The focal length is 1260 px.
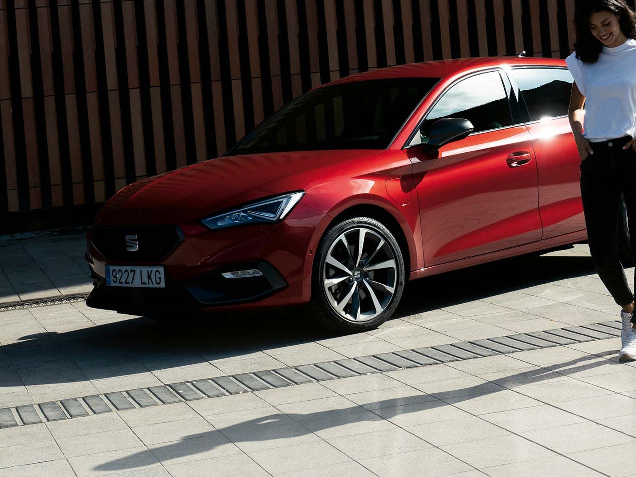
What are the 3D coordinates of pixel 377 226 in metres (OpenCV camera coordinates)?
(0.34, -0.07, 7.22)

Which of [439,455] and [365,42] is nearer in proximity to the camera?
[439,455]

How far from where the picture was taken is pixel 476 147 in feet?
25.3

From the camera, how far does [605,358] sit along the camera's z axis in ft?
19.9

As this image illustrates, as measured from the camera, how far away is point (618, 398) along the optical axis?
5.28m

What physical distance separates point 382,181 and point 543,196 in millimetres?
1212

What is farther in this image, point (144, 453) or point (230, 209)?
point (230, 209)

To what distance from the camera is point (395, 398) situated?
220 inches

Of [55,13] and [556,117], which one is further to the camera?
[55,13]

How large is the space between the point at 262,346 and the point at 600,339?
1852mm

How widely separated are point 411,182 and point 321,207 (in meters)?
0.68

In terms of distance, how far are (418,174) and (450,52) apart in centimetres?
814

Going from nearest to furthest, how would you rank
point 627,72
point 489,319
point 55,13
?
1. point 627,72
2. point 489,319
3. point 55,13

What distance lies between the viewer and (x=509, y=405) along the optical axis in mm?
5317

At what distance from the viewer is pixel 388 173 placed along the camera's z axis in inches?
289

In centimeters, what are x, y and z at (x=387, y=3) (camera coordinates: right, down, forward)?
(83, -279, 1499)

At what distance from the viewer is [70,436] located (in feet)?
17.7

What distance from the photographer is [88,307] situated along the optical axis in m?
8.43

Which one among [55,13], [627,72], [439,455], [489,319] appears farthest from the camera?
[55,13]

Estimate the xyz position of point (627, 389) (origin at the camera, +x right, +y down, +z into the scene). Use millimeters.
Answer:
(1330, 648, 5419)

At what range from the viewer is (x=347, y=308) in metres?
7.16

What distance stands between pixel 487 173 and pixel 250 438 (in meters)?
3.10

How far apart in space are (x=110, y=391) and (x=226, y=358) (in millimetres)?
786
